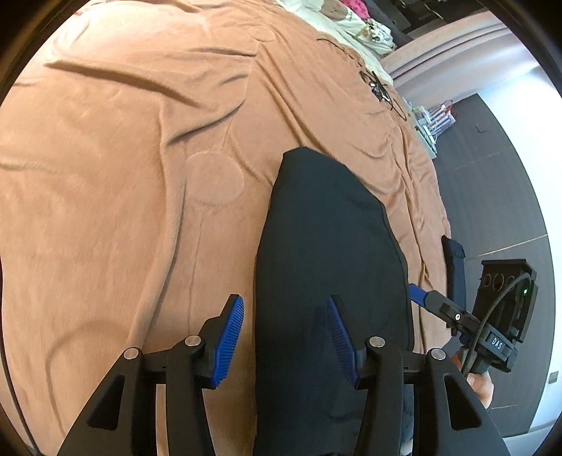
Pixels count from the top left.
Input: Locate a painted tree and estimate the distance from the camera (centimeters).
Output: I don't see a painted tree.
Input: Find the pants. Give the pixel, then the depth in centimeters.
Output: (326, 252), 16.0 cm
